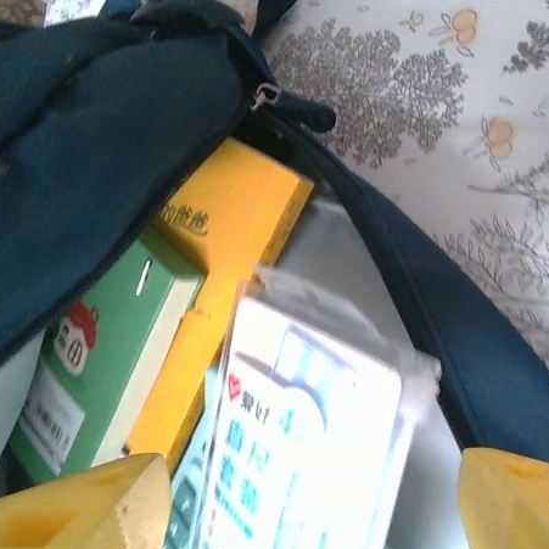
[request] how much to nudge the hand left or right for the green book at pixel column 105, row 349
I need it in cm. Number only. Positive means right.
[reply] -9.5
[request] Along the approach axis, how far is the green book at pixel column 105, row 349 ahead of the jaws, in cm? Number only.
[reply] 12.0
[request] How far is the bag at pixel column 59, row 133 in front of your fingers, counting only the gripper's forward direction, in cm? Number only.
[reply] 6.0
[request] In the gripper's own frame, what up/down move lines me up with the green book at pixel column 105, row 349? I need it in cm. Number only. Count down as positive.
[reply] 4.6
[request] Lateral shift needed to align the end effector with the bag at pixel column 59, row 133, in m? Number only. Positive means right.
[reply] -0.066
